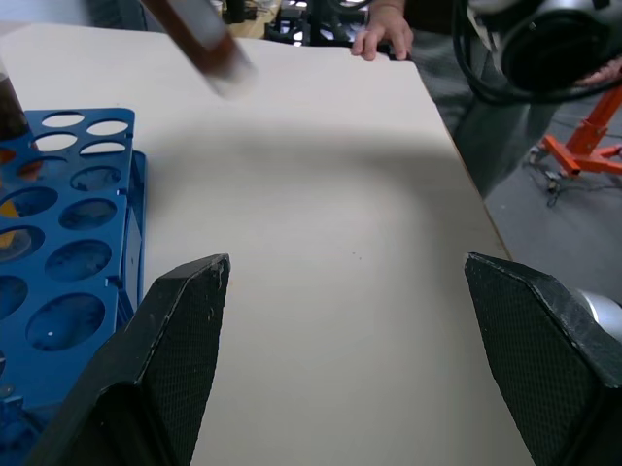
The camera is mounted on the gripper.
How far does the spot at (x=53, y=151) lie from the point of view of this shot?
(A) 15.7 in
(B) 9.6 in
(B)
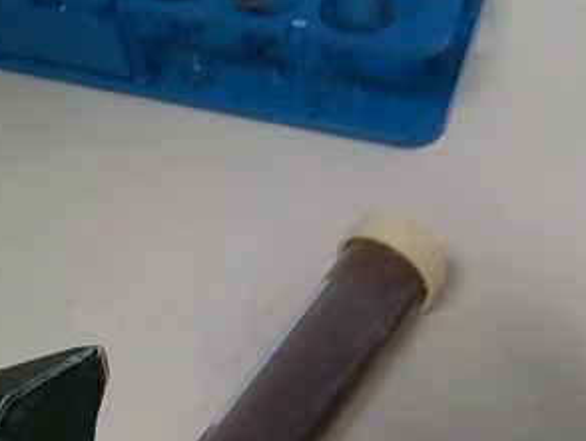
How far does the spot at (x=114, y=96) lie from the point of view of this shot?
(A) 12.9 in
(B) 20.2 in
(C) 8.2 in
(A)
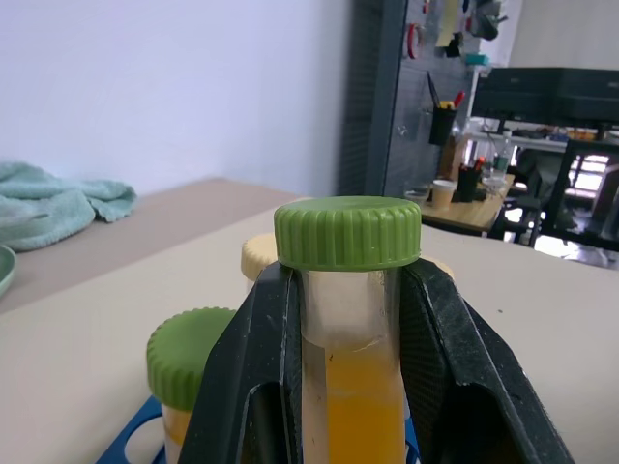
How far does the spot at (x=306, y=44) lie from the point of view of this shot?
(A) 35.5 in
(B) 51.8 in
(A)
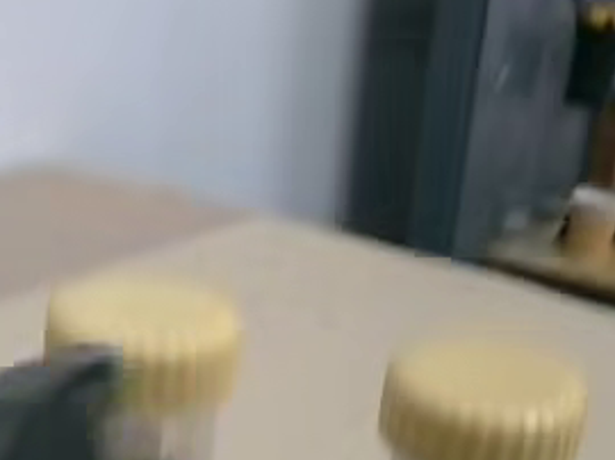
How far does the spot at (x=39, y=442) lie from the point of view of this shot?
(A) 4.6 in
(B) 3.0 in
(B)
